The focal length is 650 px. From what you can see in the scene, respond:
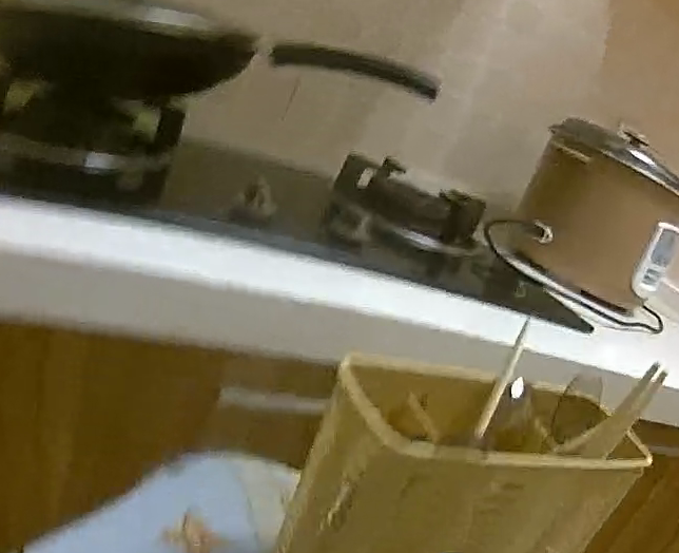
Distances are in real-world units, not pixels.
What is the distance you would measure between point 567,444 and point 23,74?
1.899ft

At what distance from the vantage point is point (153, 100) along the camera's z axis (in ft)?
2.071

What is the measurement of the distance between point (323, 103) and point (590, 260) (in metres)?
0.483

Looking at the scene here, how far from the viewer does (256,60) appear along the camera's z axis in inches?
38.12

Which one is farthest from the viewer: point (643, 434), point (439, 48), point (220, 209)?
point (439, 48)

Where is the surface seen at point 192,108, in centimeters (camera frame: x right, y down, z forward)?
(-22.1, -26.5, 96.3)

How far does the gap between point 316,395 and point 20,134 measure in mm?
397

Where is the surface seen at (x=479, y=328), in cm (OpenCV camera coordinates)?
(12.2, 4.3, 55.9)

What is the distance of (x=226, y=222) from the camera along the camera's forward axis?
0.543 m

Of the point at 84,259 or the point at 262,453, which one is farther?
the point at 262,453

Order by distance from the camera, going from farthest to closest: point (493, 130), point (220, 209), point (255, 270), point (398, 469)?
point (493, 130) > point (220, 209) > point (255, 270) > point (398, 469)

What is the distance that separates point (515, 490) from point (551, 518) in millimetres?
46

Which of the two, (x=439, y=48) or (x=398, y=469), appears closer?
(x=398, y=469)

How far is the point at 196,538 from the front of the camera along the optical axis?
1.167 feet

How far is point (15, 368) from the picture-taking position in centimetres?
41.7

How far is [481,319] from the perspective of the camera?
59.1cm

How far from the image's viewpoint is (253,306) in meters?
0.453

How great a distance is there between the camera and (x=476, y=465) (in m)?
0.269

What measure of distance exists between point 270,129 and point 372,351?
611mm

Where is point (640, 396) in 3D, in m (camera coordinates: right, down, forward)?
(0.155, 0.056, 0.305)

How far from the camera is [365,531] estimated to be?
0.278m

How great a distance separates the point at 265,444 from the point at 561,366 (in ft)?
0.956

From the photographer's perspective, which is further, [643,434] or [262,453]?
[643,434]
